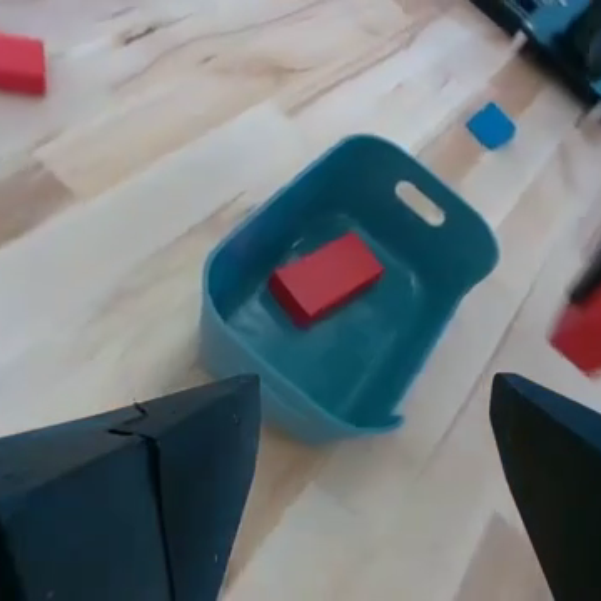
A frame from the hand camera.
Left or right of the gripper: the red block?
Left.
